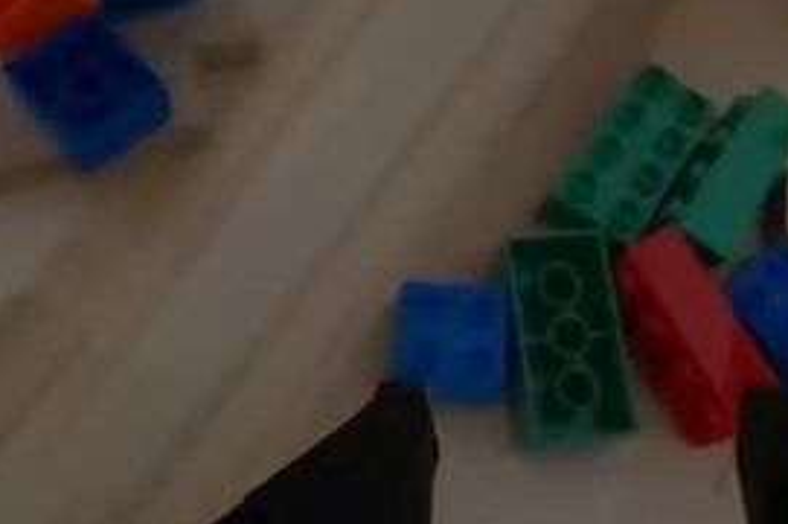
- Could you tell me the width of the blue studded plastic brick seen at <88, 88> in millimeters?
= 32
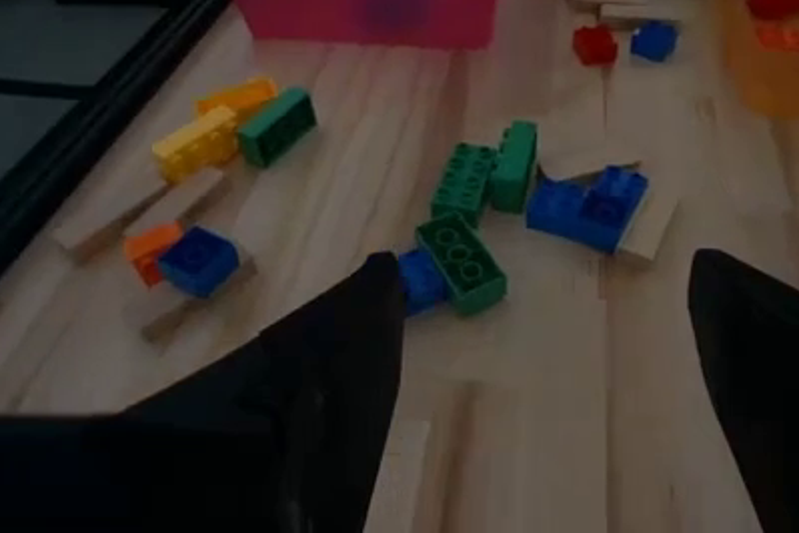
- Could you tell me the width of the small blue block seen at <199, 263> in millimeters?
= 36
